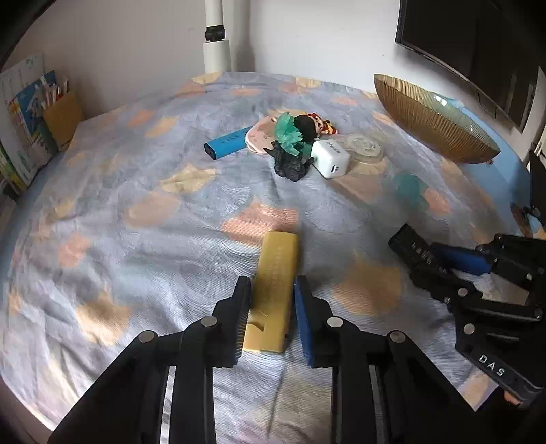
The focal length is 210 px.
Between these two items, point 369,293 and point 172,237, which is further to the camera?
point 172,237

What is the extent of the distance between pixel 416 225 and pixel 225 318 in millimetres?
171

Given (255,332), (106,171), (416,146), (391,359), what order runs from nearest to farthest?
(391,359)
(255,332)
(106,171)
(416,146)

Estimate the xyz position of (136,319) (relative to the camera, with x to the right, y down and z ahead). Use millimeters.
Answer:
(-87, 60, 106)

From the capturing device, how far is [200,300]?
11.9 centimetres

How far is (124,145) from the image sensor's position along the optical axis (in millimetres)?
234

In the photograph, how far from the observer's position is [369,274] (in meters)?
0.13

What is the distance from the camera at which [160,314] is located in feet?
0.36

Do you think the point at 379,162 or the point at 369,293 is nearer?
the point at 369,293

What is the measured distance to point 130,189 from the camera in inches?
7.01

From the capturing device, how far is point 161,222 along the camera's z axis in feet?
0.51

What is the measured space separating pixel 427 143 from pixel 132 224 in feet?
1.23

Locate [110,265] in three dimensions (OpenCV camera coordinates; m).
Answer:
(-0.126, 0.030, 0.128)

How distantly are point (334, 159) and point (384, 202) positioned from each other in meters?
0.06

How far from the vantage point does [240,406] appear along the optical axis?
0.268 ft

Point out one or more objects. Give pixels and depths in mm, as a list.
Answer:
- yellow bar (274,291): 115 mm
- ribbed bowl (433,119): 174 mm

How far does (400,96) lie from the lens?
0.645 ft

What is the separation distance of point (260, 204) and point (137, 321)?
127 mm
